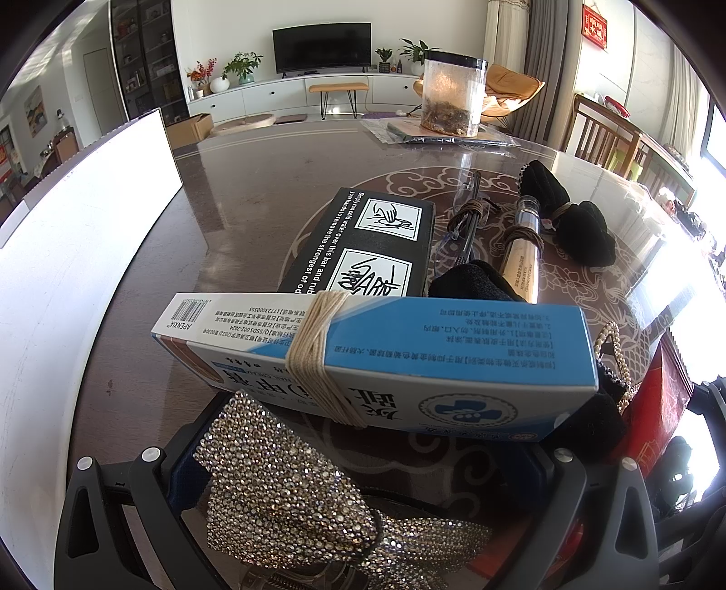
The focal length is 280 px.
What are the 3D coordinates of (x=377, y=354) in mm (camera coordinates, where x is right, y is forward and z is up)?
(5, 67, -10)

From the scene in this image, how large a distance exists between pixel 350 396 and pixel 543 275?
0.166 meters

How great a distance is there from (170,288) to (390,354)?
16.2 centimetres

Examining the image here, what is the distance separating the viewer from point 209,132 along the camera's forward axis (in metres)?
1.939

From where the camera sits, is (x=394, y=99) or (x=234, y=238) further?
(x=394, y=99)

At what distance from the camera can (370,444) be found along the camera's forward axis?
0.339 feet

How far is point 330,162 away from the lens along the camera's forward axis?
25.6 centimetres

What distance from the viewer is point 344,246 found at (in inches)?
4.83

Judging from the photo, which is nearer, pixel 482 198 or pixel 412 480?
pixel 412 480

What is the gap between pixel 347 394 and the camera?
7.7cm

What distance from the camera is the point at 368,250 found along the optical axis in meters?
0.121

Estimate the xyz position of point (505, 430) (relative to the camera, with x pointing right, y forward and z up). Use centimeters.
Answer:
(4.6, 7.1, -3.5)

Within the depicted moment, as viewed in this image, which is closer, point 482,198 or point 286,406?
point 286,406

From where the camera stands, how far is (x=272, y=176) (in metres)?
0.241

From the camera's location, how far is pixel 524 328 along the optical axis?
61 mm

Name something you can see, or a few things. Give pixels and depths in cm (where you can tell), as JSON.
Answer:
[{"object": "rhinestone bow", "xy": [281, 490]}, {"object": "tabletop", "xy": [236, 195], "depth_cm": 22.2}, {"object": "blue box", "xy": [385, 359], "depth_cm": 6.6}, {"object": "black box", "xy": [376, 245], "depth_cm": 12.3}, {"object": "cosmetic tube", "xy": [523, 254], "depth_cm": 15.0}, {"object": "glasses", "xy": [467, 223]}]

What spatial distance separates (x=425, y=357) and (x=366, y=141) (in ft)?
1.062
